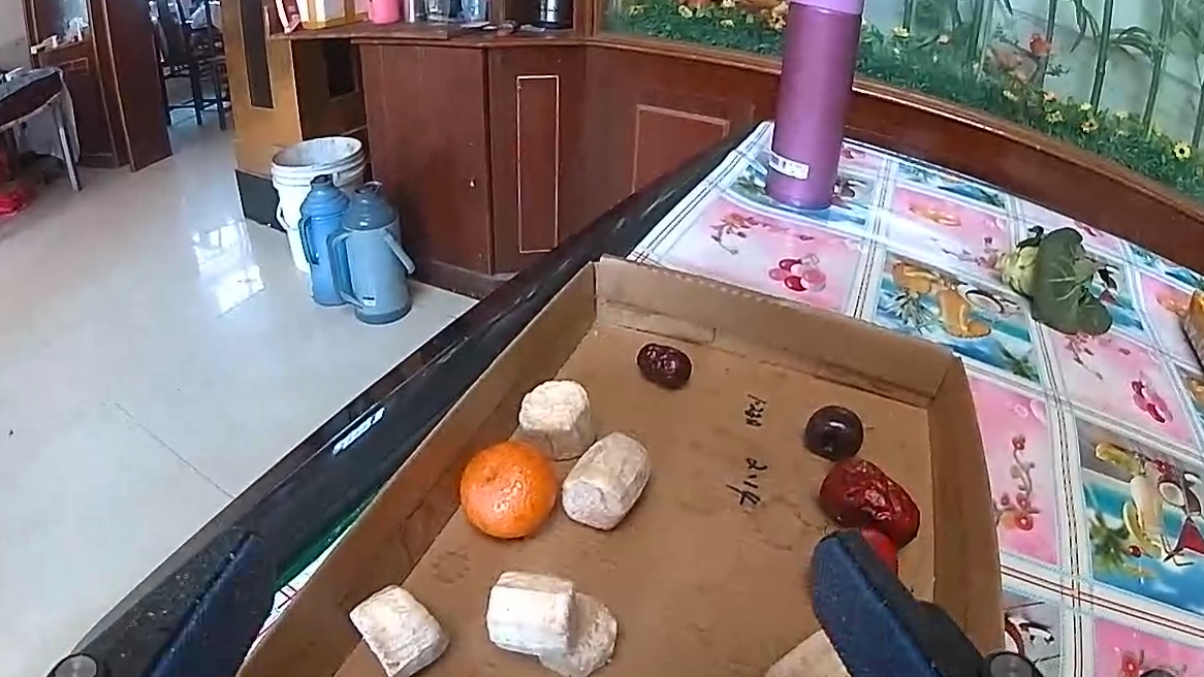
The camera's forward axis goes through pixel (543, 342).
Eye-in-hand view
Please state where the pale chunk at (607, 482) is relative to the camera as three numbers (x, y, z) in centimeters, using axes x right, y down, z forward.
(2.3, 4.9, 22.4)
